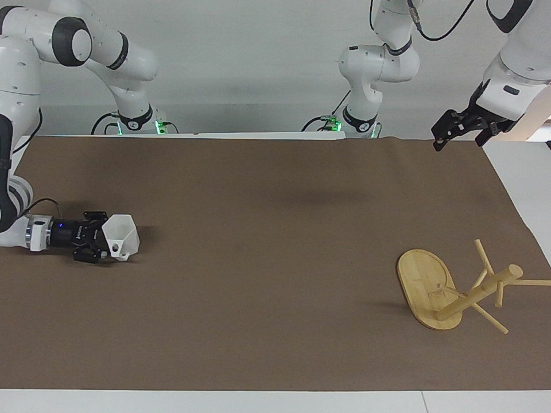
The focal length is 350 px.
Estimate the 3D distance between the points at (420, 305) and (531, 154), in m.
0.80
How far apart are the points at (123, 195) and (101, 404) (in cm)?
56.9
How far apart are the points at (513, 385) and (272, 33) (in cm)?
148.9
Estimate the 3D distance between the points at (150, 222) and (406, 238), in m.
0.74
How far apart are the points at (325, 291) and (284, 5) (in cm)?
119.7
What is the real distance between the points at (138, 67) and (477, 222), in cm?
112.4
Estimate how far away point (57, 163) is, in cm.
116.6
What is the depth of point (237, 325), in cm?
86.6
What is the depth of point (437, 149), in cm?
71.9
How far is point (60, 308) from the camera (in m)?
0.88
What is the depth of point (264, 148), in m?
1.22
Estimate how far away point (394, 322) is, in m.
0.88
